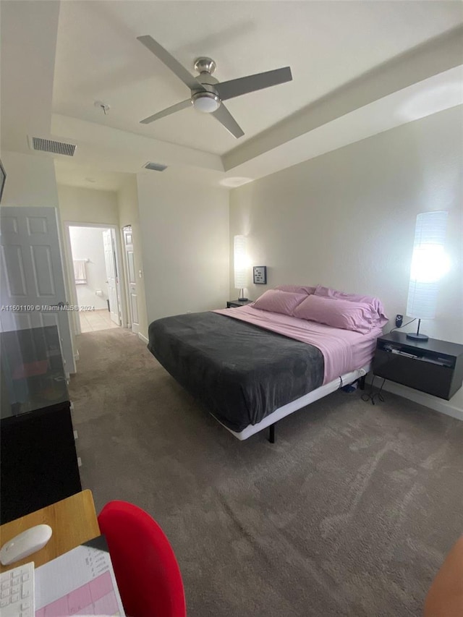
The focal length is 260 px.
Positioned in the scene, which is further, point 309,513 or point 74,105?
point 74,105

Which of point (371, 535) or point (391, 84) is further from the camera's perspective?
point (391, 84)

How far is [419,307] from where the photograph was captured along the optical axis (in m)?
2.39

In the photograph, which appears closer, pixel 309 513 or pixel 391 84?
pixel 309 513

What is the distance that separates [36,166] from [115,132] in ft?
3.30

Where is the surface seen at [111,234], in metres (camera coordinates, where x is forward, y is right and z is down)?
(5.30, -2.42, -1.48)

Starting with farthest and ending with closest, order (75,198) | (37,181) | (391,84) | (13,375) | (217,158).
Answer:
(75,198) → (217,158) → (37,181) → (391,84) → (13,375)

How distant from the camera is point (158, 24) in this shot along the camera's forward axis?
1714 millimetres

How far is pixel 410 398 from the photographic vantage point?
2719mm

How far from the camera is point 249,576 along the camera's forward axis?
1251 millimetres

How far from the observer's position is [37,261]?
3080mm

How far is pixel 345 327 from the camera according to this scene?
106 inches

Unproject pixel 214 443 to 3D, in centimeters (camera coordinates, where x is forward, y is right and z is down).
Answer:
(211, -14, 108)

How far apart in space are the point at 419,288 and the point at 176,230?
11.2ft

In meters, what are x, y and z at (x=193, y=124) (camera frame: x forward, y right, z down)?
(2.92, -0.42, -2.03)

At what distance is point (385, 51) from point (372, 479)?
3067 mm

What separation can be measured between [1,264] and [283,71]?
327cm

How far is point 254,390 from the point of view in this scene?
175 centimetres

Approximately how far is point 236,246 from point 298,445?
3.27 m

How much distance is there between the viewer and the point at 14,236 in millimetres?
2928

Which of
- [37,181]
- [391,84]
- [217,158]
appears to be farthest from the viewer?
[217,158]

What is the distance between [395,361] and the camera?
2.43 metres

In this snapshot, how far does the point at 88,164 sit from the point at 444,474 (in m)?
4.74
